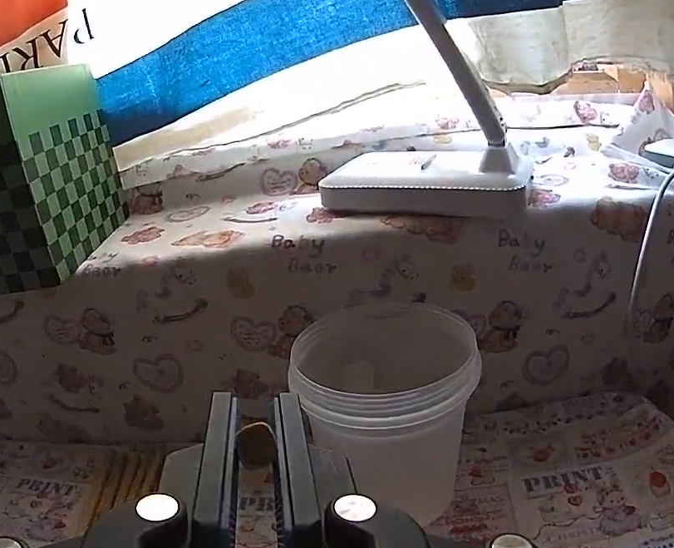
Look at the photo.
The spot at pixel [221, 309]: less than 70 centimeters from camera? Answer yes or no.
Yes.
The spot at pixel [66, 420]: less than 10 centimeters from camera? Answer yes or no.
No.
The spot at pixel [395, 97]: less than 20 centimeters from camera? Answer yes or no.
No.
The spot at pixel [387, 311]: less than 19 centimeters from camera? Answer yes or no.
No.
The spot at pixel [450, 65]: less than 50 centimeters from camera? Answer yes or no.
Yes.
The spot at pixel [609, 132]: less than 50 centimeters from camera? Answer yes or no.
Yes.
